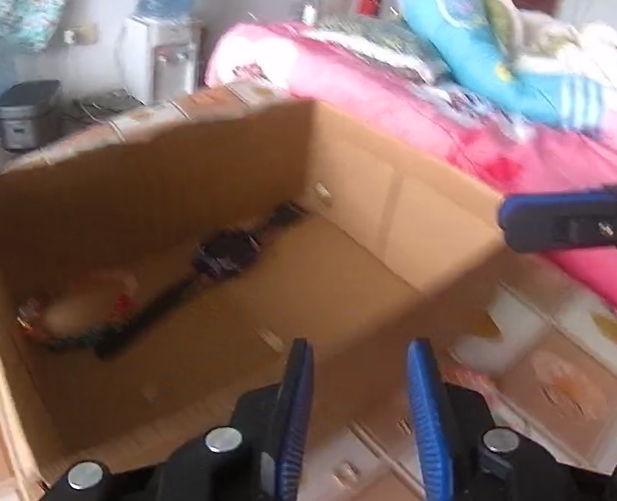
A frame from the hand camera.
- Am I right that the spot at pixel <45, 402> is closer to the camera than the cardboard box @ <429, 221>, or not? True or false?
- true
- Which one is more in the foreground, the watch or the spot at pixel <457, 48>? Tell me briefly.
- The watch.
